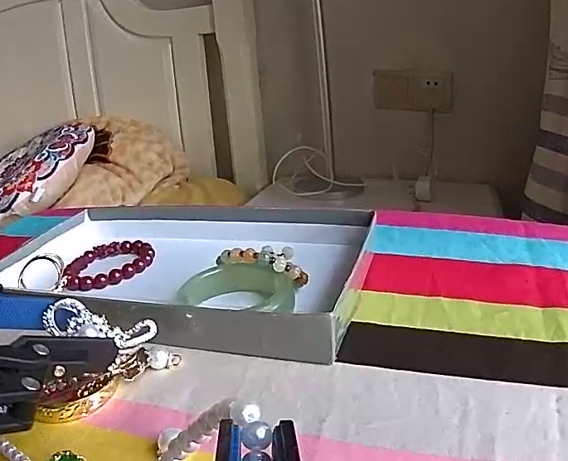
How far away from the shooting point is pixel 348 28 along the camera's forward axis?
1079 mm

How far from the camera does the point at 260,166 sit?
120.6 centimetres

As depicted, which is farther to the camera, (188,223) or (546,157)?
(546,157)

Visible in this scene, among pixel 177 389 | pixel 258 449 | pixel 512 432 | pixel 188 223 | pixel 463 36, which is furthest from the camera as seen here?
pixel 463 36

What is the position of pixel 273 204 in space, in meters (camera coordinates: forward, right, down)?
(1.041, -0.021, -0.054)

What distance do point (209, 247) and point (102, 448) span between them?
9.52 inches

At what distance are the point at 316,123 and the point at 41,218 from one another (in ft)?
2.374

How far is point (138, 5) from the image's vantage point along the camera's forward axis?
3.772ft

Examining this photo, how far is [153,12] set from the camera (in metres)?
1.142

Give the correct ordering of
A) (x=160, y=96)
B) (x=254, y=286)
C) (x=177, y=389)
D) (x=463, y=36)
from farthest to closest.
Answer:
(x=160, y=96), (x=463, y=36), (x=254, y=286), (x=177, y=389)

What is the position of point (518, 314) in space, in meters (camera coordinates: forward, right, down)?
(0.312, 0.157, 0.050)

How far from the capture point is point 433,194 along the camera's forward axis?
1.024 metres

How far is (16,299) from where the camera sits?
0.220 meters

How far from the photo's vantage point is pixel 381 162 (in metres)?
1.159

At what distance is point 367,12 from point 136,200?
65.9cm

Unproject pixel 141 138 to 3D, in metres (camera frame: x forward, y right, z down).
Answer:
(1.180, -0.335, -0.227)

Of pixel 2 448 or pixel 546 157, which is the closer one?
pixel 2 448

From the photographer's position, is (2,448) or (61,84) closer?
(2,448)

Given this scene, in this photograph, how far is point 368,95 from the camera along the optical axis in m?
1.118

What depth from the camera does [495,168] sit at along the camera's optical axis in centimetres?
108.5

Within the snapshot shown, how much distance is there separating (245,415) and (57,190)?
37.30 inches

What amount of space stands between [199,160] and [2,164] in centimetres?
48.5

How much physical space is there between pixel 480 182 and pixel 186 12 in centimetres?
77.8
